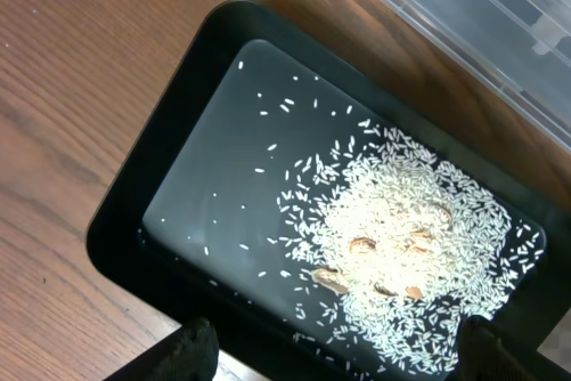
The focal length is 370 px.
**Question:** Going 4 inches along the direction the fingers point: short of the black tray at (243, 32) still? (Y/N)
**Answer:** Y.

**Question:** Tell me whether the black tray at (243, 32) is left or right of the end effector.
**Answer:** left

**Question:** In the gripper frame, what's the up/down move from the current aim to the black tray at (243, 32) in inches?
**Answer:** up 2.7

